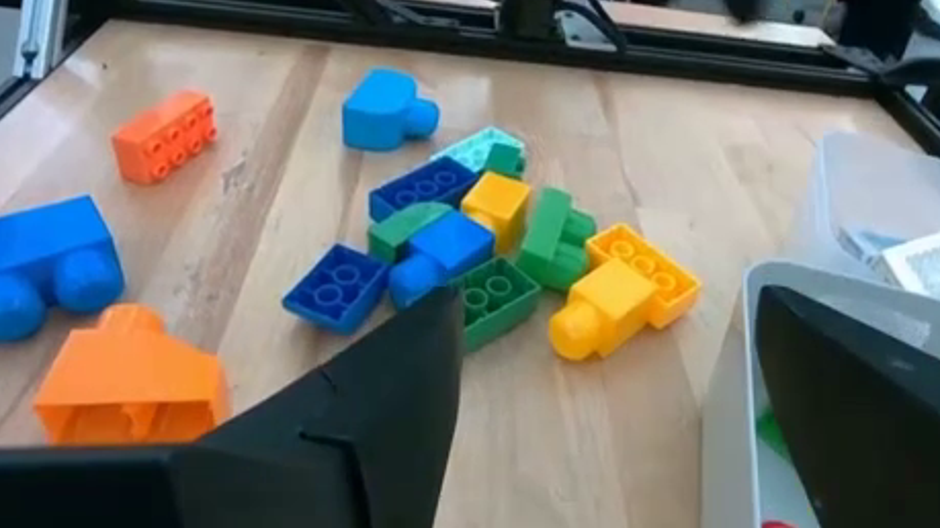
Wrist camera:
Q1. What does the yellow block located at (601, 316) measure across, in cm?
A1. 3.8 cm

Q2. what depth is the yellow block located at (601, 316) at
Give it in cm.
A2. 33.1 cm

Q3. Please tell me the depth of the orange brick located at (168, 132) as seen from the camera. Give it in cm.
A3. 39.6 cm

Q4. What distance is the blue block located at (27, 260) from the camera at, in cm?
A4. 29.4 cm

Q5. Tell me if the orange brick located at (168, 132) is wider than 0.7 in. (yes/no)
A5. yes

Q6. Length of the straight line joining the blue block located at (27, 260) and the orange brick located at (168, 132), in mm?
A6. 122 mm

